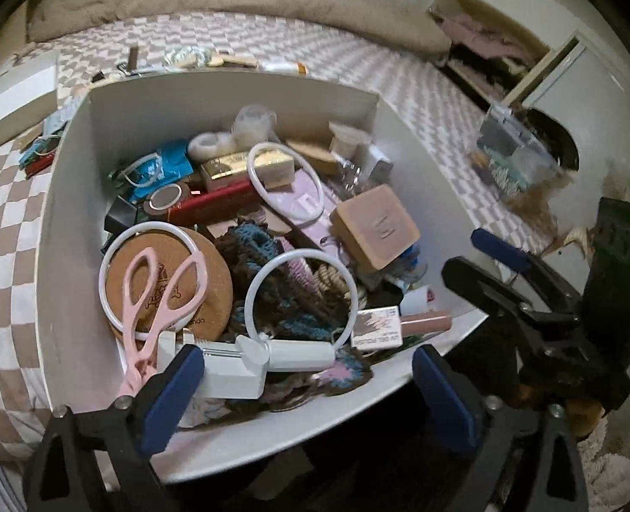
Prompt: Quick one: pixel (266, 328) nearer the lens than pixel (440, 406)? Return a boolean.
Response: False

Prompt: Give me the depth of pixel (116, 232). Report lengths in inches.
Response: 6.3 inches

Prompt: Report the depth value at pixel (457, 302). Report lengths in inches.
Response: 9.2 inches

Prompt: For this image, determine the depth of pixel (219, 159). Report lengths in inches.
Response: 8.4 inches

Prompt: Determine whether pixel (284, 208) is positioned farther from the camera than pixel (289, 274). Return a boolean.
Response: True

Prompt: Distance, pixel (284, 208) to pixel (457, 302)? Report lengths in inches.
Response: 7.6 inches

